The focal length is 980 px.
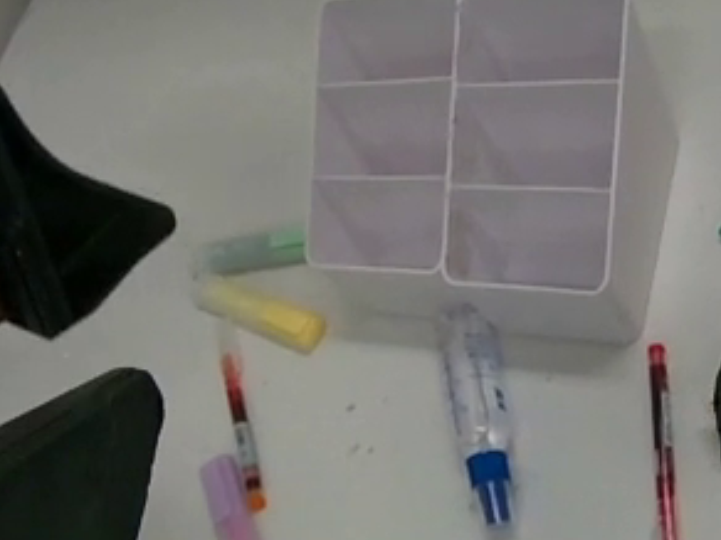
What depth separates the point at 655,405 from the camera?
1.645 feet

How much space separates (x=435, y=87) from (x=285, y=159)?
21.7 cm

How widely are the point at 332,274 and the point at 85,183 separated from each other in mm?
209

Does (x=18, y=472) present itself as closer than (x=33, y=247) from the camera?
Yes

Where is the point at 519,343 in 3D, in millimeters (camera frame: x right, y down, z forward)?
(94, 43, 566)

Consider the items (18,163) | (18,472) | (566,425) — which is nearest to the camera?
(18,472)

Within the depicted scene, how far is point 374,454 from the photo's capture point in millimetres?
582

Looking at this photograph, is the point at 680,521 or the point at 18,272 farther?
the point at 680,521

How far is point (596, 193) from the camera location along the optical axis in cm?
48.3

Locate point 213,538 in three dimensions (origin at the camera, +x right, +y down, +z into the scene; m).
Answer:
(-0.089, 0.165, 0.613)

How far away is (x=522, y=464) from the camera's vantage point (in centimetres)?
53.2

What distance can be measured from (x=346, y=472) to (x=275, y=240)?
177 millimetres

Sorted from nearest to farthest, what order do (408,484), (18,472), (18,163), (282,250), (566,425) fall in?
(18,472) → (18,163) → (566,425) → (408,484) → (282,250)

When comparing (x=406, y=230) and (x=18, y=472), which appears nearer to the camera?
(x=18, y=472)

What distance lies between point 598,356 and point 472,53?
183 millimetres

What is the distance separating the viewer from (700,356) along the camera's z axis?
1.661 ft

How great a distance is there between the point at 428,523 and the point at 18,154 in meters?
0.30

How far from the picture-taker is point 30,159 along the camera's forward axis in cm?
36.8

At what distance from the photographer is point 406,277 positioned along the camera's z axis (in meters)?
0.55

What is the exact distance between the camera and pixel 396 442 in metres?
0.58

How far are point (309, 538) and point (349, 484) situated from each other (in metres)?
0.04

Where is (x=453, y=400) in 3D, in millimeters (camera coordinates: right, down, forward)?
(52, 73, 541)

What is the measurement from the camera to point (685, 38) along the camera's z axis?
0.60m
